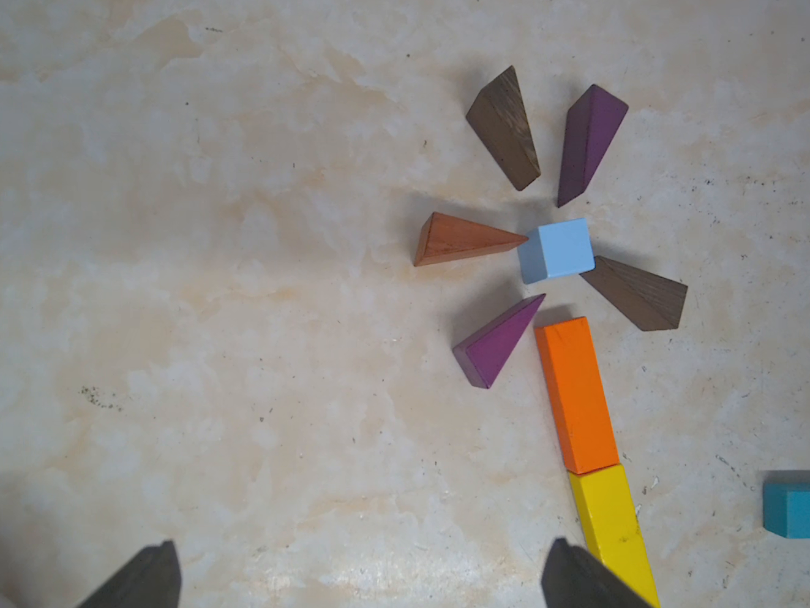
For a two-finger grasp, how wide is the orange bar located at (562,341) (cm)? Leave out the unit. 3.2
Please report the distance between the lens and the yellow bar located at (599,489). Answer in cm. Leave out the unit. 25.4
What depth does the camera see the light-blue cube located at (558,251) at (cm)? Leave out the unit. 24.1
